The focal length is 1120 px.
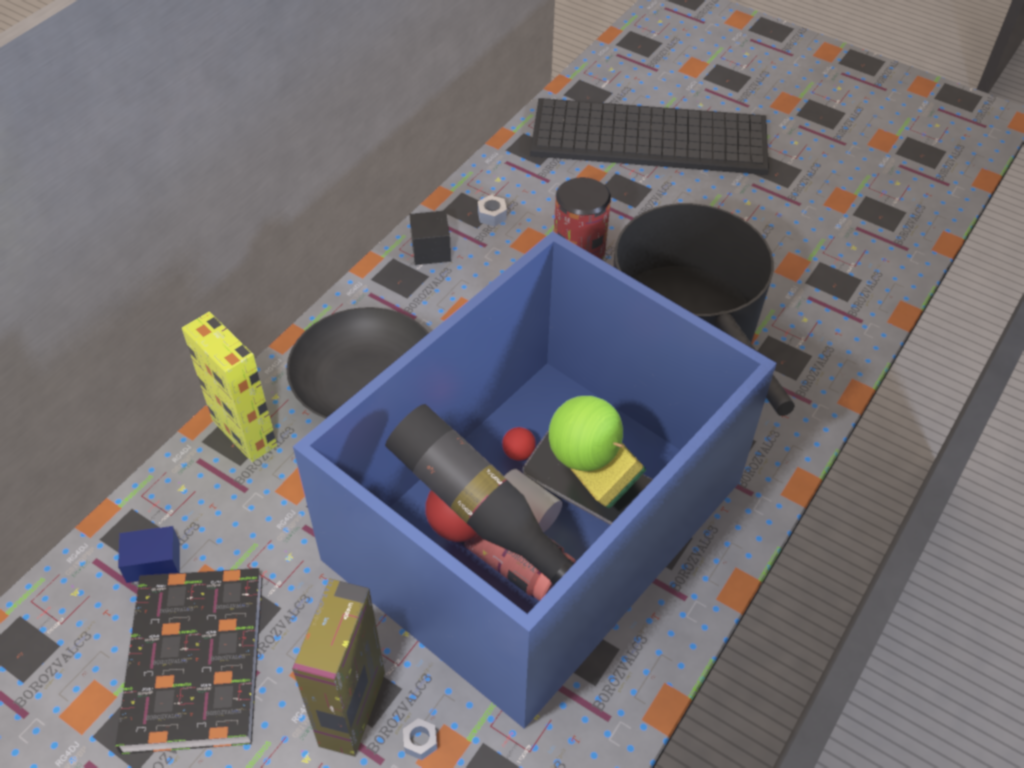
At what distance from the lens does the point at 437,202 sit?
1632 mm

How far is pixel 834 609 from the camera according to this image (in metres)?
2.242

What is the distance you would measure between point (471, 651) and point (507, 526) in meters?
0.130

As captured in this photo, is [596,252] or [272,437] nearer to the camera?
[272,437]

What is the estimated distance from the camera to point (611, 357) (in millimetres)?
1334

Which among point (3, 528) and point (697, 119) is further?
point (697, 119)

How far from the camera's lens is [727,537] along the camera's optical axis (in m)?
1.283

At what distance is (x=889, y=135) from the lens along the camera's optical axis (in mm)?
1739

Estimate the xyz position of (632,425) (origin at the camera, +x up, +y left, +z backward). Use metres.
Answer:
(-0.051, -0.149, -1.378)

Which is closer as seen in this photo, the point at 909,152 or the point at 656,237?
the point at 656,237

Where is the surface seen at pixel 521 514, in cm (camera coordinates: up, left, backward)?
(-12.8, -0.9, -109.9)

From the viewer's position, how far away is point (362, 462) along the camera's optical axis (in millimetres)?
1191

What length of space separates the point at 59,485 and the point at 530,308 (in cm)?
75.6

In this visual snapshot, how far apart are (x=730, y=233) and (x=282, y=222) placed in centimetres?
71.2

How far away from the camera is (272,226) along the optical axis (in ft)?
5.720

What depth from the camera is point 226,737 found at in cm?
110.8

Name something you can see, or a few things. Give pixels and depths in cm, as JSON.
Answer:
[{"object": "box", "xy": [230, 385], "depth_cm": 122.7}, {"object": "bottle", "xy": [474, 489], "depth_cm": 109.8}]

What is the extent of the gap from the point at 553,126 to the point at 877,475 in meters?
1.195
